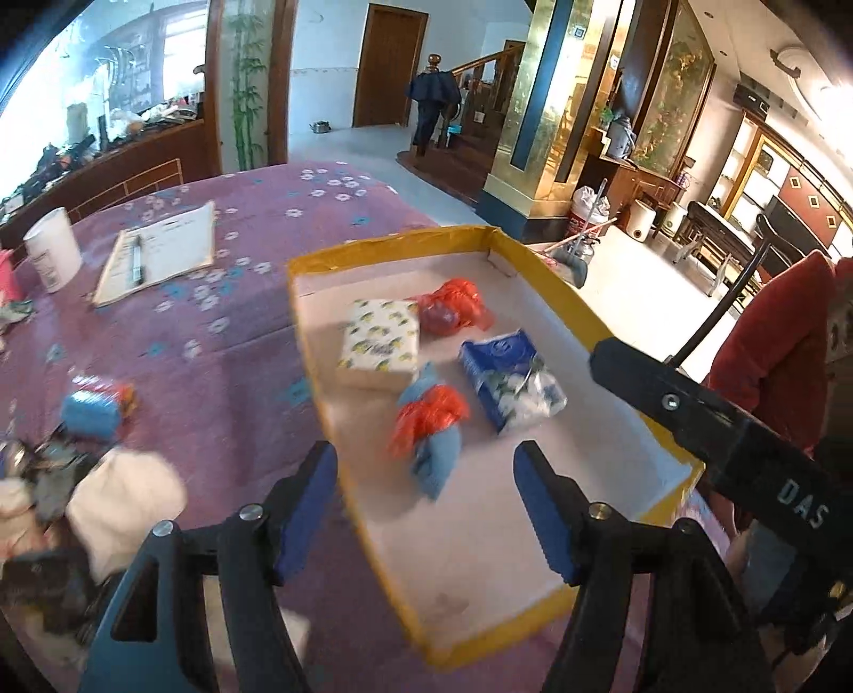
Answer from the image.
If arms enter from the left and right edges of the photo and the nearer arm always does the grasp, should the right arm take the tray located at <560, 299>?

Yes.

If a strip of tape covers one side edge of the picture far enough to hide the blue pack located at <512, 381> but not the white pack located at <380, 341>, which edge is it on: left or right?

Right.

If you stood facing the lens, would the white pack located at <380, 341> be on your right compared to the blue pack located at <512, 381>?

Yes.

